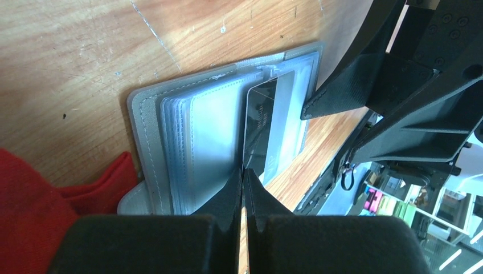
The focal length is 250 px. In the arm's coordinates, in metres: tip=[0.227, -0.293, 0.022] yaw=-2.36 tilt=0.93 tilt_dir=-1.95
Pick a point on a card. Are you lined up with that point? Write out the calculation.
Card: at (267, 117)
Spot straight below the gripper: (225, 160)
Gap right in the image: about 0.025 m
Gap up in the image: about 0.025 m
Image right, in the arm's axes = (cos(yaw), sin(yaw)) = (cos(-2.36), sin(-2.36)) = (-0.710, -0.704)
Image up, in the arm's axes = (-sin(yaw), cos(yaw)) = (0.704, -0.710)
Move = gap right * image right + gap up * image up = 0.025 * (-0.710, -0.704) + 0.025 * (0.704, -0.710) = (0.000, -0.035) m
Goal = tip + move = (0.227, -0.293) + (0.000, -0.035) = (0.227, -0.328) m
Length of the move = sqrt(0.000^2 + (-0.035)^2) = 0.035 m
Lined up (within 0.02 m)? 0.035 >= 0.02, so no
